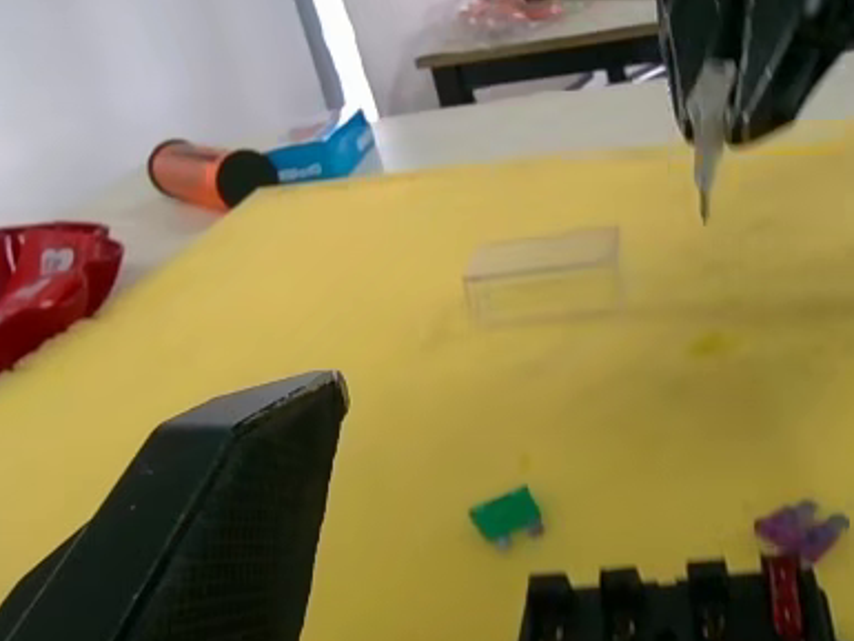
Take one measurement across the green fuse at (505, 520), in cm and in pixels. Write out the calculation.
Actual span ≈ 1.7 cm
Edges: (481, 531), (537, 508)
Span in the image = √((537 - 481)² + (531 - 508)²) = 61 px
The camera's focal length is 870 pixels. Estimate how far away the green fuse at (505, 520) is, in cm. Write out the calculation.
Depth = focal length · actual span / span in the image = 870 · 1.7 / 61 = 24.2 cm
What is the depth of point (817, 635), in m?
0.16
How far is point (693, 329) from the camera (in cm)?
32.2
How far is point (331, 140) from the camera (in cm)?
68.6
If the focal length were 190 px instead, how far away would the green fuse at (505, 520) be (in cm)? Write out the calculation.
Depth = focal length · actual span / span in the image = 190 · 1.7 / 61 = 5.3 cm
